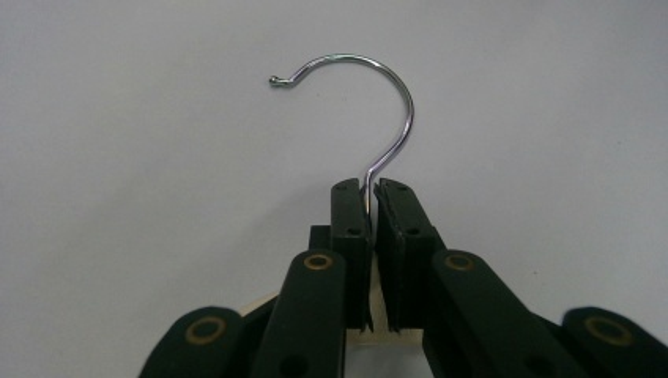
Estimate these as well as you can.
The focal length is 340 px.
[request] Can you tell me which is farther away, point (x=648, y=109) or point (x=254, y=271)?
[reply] point (x=648, y=109)
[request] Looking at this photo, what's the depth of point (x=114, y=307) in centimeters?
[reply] 9.9
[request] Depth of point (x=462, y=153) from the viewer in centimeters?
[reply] 12.1
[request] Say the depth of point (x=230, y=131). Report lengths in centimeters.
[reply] 12.0
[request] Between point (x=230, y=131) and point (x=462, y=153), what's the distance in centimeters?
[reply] 8.2
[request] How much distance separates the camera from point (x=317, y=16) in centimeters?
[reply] 13.9
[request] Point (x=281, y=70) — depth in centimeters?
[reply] 13.0
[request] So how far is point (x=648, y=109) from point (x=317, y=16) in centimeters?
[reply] 13.3
